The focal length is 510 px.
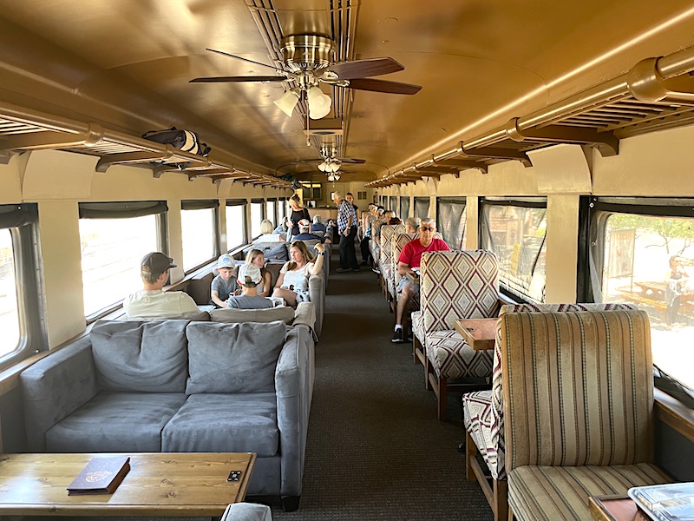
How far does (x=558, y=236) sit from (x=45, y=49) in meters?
3.52

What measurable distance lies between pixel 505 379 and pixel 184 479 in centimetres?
154

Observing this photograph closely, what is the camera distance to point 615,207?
3059mm

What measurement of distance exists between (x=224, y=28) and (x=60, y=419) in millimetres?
2457

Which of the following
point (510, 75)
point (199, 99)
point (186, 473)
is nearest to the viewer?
point (186, 473)

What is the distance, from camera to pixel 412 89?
3.18 meters

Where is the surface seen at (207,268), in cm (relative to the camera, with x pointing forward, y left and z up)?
(715, 196, -12)

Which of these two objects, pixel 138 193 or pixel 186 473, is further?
pixel 138 193

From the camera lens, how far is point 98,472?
2307 mm

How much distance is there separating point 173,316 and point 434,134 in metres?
5.01

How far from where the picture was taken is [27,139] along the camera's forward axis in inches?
107

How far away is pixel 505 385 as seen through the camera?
2.38 meters

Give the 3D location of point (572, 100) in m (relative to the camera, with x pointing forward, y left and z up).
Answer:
(2.03, -0.90, 0.64)

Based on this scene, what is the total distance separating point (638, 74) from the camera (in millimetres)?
1579

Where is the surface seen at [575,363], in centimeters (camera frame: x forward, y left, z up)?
(237, -107, -48)

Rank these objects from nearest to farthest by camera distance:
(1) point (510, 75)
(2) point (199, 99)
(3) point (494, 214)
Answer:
(1) point (510, 75) → (2) point (199, 99) → (3) point (494, 214)

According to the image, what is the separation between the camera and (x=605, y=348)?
7.79 ft

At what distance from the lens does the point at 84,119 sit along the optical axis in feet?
11.3

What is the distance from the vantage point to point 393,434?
378 centimetres

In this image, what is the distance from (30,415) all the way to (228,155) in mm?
6128

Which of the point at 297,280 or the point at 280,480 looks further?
the point at 297,280

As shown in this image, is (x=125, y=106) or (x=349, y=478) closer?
(x=349, y=478)

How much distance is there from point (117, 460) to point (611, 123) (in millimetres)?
2978
